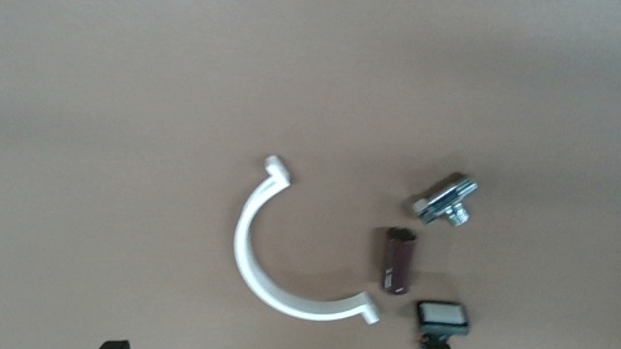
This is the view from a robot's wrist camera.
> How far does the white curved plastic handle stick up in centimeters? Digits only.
2.1
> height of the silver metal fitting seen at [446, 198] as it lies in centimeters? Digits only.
2.0
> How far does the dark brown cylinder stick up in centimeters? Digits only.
2.5
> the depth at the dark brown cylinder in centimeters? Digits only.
46.9
